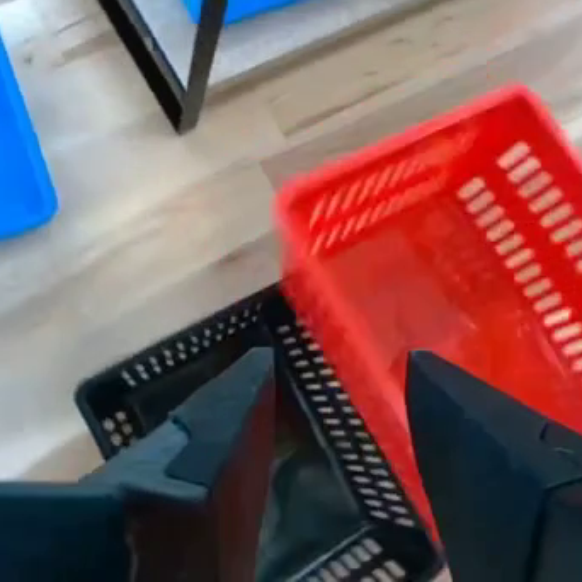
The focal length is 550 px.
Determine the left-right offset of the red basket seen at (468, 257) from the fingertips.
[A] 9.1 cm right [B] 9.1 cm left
A

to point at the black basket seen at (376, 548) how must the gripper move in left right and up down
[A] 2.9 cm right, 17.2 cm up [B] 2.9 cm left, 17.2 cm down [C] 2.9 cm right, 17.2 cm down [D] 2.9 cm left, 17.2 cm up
C

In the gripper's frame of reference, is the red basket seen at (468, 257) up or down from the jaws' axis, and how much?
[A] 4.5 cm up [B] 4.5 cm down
B

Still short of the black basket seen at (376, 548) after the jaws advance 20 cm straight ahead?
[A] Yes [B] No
B

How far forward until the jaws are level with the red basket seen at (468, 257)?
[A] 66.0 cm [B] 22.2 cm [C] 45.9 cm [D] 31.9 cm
B

